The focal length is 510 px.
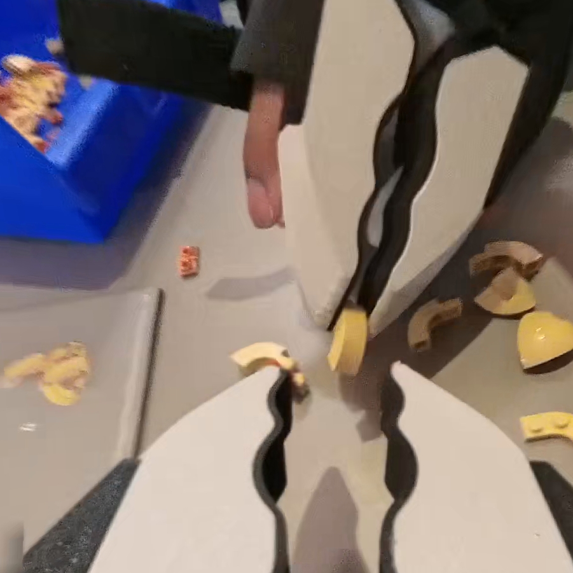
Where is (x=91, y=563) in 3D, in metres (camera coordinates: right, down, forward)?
(-0.028, 0.040, 0.069)

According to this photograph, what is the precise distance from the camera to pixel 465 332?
0.631ft

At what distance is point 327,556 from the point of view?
152 millimetres

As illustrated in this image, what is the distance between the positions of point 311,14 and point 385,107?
0.091ft

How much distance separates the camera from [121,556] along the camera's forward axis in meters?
0.070

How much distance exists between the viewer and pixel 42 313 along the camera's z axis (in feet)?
0.859

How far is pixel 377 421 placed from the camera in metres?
0.179

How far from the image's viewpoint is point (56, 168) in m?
0.237

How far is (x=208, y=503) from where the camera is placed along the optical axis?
0.079 metres

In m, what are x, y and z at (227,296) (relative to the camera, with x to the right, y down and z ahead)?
(-0.025, 0.008, 0.239)

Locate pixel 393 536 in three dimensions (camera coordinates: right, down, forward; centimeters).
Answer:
(1.6, 3.8, 7.0)

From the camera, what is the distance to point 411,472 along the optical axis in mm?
86

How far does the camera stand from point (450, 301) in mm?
194
